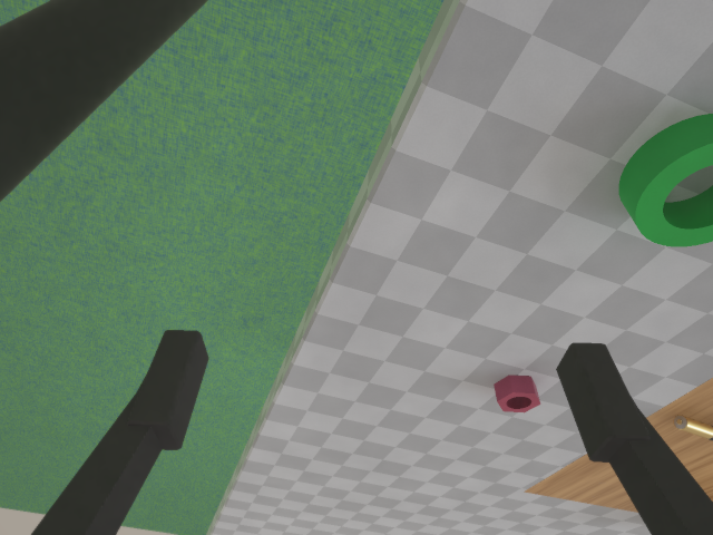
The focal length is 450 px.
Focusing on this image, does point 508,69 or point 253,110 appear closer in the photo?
point 508,69

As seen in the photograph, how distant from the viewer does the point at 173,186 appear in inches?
50.99

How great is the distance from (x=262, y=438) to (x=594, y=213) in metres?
0.32

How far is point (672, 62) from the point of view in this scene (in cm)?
16.2

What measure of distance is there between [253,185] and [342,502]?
0.96 m

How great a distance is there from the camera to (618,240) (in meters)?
0.22

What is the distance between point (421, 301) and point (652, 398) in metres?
0.20

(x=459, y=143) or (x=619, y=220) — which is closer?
(x=459, y=143)

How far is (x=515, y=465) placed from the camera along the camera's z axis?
40.8cm

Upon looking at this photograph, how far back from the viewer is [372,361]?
0.30 m

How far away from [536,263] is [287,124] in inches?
39.90

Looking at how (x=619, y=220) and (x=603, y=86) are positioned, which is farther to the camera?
(x=619, y=220)

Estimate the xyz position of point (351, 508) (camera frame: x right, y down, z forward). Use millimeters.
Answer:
(-6, 274, 511)

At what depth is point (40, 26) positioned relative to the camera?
37.7 centimetres

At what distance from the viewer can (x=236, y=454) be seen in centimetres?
258.6

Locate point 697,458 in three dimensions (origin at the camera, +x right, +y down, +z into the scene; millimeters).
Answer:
(288, 161, 380)

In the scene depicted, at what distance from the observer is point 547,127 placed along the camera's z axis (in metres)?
0.18

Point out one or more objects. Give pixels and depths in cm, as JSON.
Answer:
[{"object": "battery", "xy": [693, 427], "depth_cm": 32.5}, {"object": "nut", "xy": [517, 388], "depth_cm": 29.9}]
